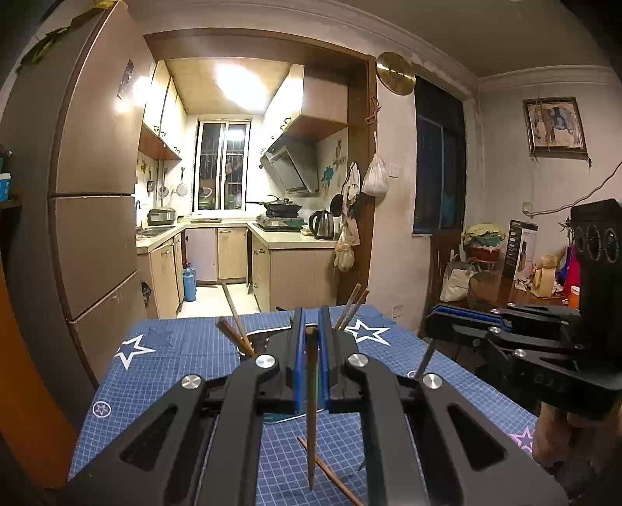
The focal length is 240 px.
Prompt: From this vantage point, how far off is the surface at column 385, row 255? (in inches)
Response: It's 59.6 inches away.

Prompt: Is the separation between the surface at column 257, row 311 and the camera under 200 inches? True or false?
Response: true

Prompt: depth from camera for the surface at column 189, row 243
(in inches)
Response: Close to 103.1 inches.

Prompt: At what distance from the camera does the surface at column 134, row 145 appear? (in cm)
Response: Depth: 74.5 centimeters.

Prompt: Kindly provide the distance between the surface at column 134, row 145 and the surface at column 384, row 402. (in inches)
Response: Around 46.7 inches, point to point.

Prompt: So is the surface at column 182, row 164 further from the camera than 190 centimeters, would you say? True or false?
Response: true

